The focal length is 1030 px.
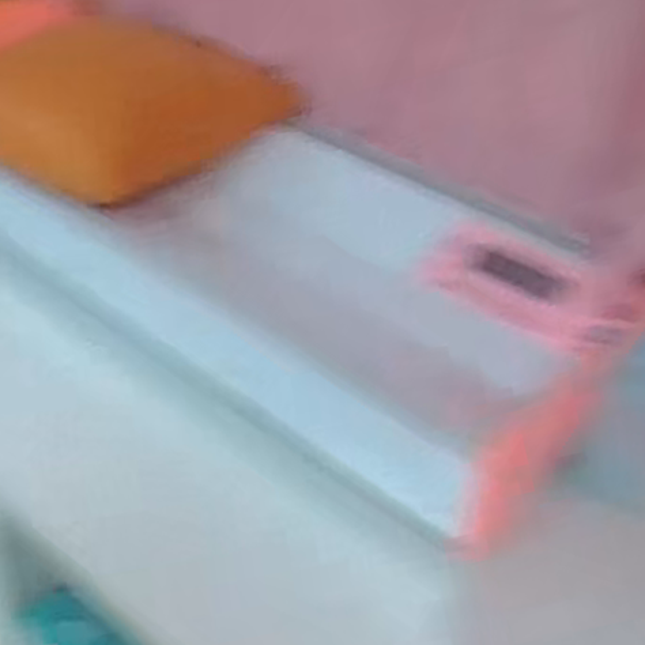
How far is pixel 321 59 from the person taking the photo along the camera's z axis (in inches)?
47.69

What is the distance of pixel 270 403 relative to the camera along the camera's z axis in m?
0.976

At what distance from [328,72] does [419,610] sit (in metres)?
0.673

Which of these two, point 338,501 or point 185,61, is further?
point 185,61

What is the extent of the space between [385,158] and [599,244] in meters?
0.274

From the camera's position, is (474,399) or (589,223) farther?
(589,223)

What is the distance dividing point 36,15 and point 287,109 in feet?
1.113

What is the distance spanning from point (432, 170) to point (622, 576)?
0.493 metres

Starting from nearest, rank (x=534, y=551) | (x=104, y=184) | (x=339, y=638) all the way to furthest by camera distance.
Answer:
1. (x=339, y=638)
2. (x=534, y=551)
3. (x=104, y=184)

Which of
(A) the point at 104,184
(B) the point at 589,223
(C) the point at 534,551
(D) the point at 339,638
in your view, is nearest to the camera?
(D) the point at 339,638

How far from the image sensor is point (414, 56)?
1.139 m

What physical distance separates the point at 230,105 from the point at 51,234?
0.859ft

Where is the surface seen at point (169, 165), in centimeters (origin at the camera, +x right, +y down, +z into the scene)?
(-18.2, -18.7, 120.7)

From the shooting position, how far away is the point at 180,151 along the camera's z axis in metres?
1.205

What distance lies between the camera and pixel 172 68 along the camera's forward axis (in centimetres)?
119.8

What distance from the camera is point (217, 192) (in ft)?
3.921

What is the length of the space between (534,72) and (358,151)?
238 mm

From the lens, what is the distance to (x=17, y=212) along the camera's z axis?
1.198 meters

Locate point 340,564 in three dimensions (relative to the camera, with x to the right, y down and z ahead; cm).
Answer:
(1.4, 19.1, 82.9)

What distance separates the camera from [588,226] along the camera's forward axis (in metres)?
1.072

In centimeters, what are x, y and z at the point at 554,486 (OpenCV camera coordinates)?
(20.4, 14.4, 93.6)

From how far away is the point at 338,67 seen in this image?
120.4 cm

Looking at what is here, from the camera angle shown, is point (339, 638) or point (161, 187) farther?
point (161, 187)
